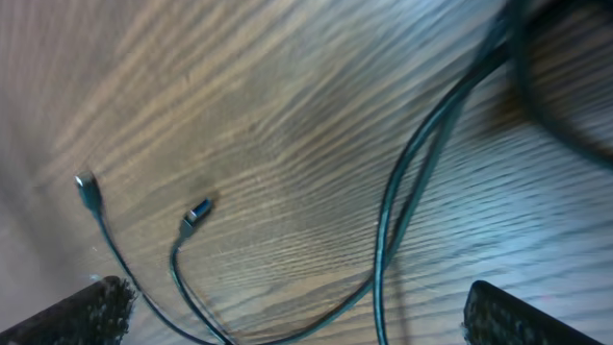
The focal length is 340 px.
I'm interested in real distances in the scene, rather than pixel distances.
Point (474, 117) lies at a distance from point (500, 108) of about 8 millimetres.
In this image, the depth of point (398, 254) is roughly 161 millimetres.
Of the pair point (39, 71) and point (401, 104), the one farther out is point (39, 71).
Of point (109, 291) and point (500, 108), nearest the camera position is point (109, 291).
